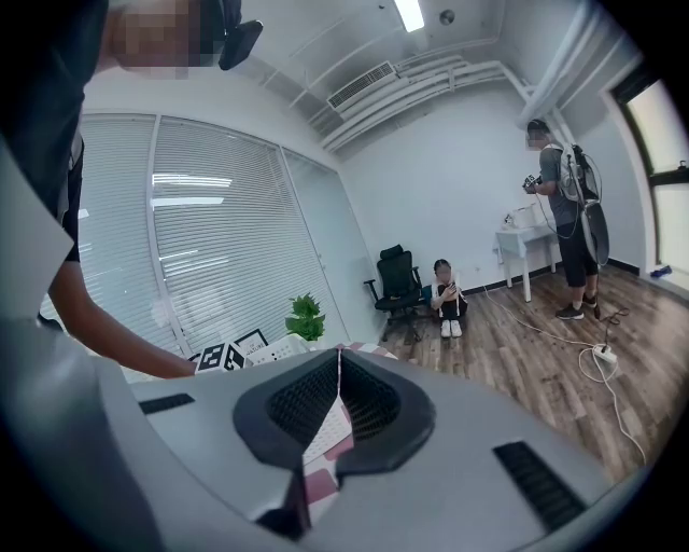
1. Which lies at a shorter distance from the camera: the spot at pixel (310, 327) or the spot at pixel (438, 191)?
The spot at pixel (310, 327).
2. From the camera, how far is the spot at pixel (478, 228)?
5.6 ft.
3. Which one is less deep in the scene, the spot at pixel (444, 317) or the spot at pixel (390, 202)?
The spot at pixel (444, 317).
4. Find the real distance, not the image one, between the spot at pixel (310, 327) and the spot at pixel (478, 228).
7.4 ft.
